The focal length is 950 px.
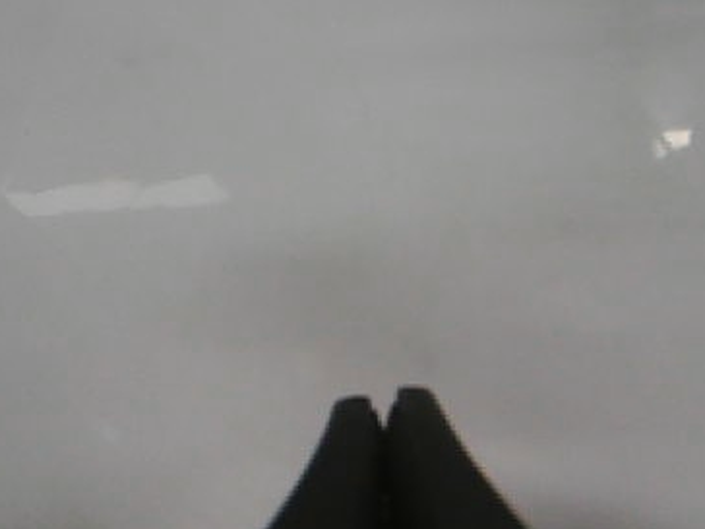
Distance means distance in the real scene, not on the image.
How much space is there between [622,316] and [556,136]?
39 mm

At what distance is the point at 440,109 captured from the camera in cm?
19.2

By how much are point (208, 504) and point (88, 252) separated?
68mm

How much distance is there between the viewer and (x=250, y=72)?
0.206m

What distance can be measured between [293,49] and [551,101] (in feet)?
0.184

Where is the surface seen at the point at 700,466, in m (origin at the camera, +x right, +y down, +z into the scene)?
(0.070, 0.041, 0.193)

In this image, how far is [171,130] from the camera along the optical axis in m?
0.217

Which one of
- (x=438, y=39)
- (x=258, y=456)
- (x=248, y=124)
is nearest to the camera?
(x=438, y=39)

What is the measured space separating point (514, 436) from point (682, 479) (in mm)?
35

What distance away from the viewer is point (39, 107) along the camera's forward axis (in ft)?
0.757

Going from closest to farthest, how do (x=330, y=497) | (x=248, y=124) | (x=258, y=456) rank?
(x=330, y=497) → (x=248, y=124) → (x=258, y=456)

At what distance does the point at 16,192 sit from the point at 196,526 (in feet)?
0.307

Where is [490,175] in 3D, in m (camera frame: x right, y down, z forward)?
(0.028, -0.018, 0.191)

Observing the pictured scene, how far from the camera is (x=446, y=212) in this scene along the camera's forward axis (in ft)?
0.643

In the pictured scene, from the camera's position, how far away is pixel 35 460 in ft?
0.839

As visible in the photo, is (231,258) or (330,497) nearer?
(330,497)

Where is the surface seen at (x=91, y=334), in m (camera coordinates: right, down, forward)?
(-0.064, 0.017, 0.240)

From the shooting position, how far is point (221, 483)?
23.7 centimetres

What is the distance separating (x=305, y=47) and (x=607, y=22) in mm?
63

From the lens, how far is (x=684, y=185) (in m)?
0.181

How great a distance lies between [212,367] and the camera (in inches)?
8.99

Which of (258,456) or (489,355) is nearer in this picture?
(489,355)
